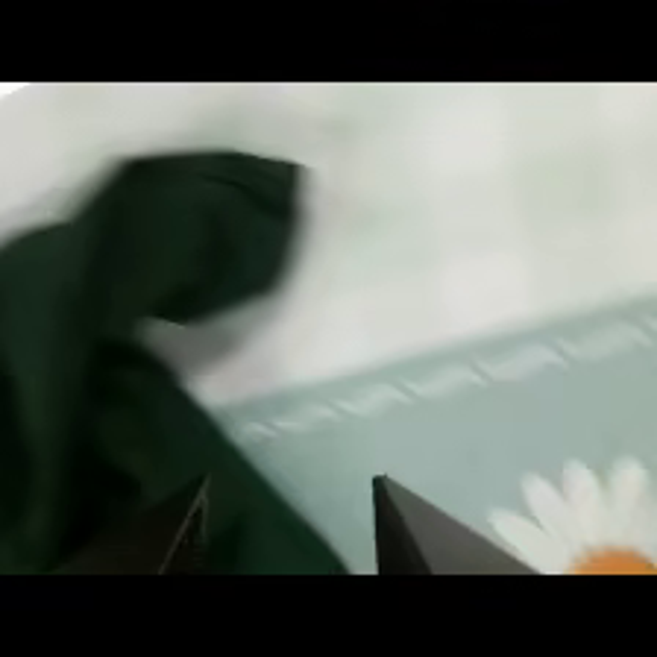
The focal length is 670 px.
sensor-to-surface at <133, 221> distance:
0.349 metres
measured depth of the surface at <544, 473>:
0.312 metres
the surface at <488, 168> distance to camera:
0.328 metres
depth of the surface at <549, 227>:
0.317 metres
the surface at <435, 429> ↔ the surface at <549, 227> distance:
0.110 metres
